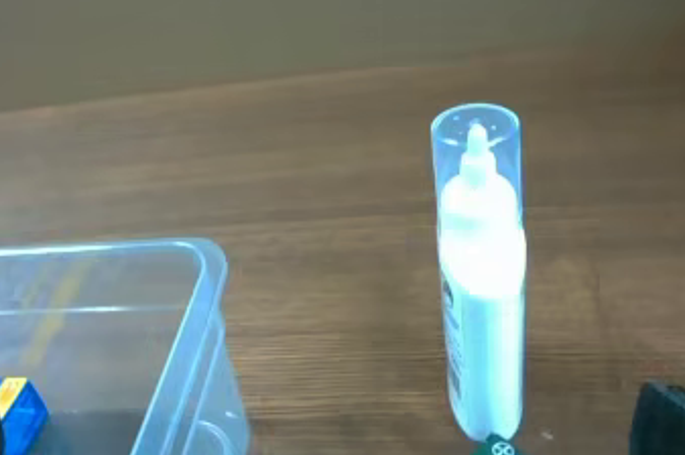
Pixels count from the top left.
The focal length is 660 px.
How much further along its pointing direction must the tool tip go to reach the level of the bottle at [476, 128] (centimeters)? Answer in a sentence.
In the pointing direction, the distance still to close between the jaws and the bottle at [476, 128] is 12.6 cm.
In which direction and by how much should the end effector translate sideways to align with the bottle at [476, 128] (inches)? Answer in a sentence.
I need to move sideways to line up with the bottle at [476, 128], and the move is 1.8 in right.
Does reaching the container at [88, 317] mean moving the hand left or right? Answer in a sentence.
From the hand's current position, the container at [88, 317] is to the left.
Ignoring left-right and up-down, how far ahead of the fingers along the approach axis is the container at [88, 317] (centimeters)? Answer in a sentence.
Projected onto the approach axis, the distance from the fingertips to the container at [88, 317] comes to 16.9 cm.
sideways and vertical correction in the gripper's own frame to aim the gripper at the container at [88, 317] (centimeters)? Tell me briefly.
Move the gripper 11.1 cm left and 11.2 cm down.
